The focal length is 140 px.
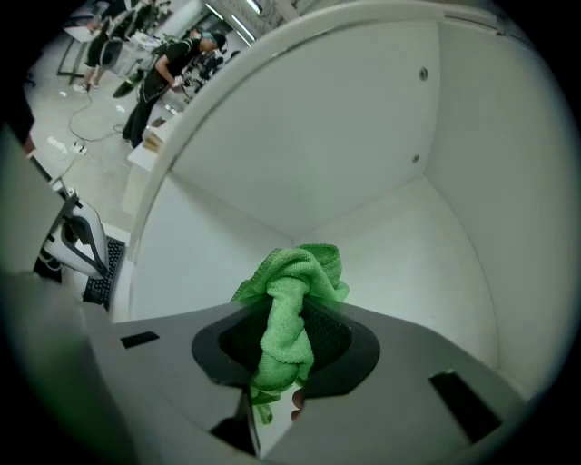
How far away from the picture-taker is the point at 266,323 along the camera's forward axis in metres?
0.085

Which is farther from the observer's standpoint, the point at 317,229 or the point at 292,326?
the point at 317,229

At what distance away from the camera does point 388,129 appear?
0.405 ft

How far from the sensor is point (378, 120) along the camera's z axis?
114 millimetres

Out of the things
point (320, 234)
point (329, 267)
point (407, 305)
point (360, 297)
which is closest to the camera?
point (329, 267)

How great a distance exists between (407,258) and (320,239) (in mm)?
153

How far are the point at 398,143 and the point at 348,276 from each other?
0.217 m

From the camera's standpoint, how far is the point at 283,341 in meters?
0.078

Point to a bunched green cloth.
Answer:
[296,288]

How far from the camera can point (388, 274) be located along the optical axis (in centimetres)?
17.5

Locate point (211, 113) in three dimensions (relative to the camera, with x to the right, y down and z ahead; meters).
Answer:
(-0.069, -0.101, 0.088)

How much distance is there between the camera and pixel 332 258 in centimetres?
11.0

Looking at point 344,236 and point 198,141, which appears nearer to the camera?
point 198,141

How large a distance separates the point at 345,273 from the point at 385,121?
0.747 ft

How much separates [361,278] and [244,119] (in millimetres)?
256

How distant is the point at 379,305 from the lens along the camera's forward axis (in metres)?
0.171

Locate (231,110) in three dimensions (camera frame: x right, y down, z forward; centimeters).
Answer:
(-5.2, -10.4, 9.0)

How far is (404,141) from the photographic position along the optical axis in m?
0.138
